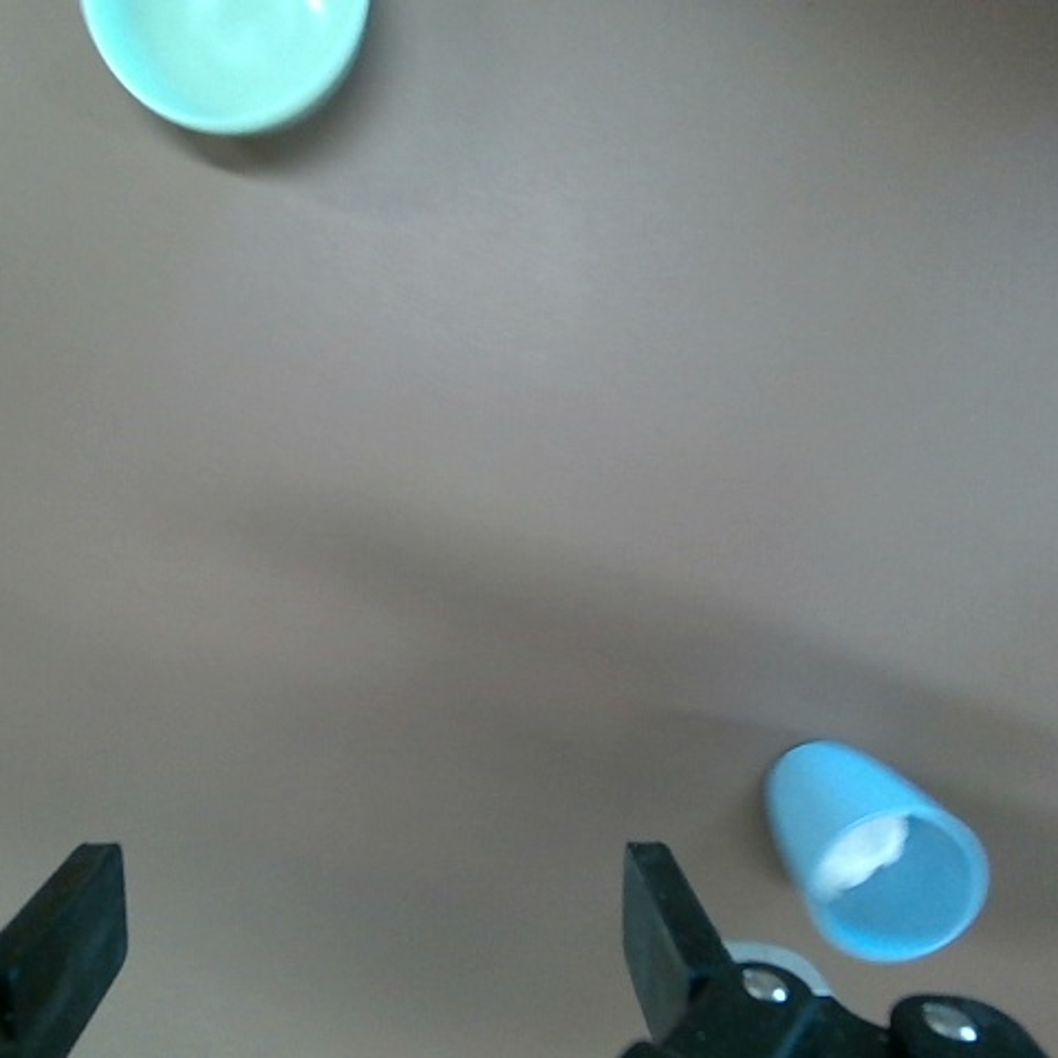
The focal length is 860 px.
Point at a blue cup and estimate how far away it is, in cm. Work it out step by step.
Position in the image: (891, 871)
Edge pixels: (814, 918), (917, 788)
Size in the image = sqrt((917 - 814)^2 + (918 - 788)^2) = 166 px
Actual size ≈ 8.2 cm
Distance from the camera = focal length * actual size / size in the image = 860 * 8.2 / 166 = 42.5 cm
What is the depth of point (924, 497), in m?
0.46
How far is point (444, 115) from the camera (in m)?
0.44
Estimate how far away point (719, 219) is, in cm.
44.0
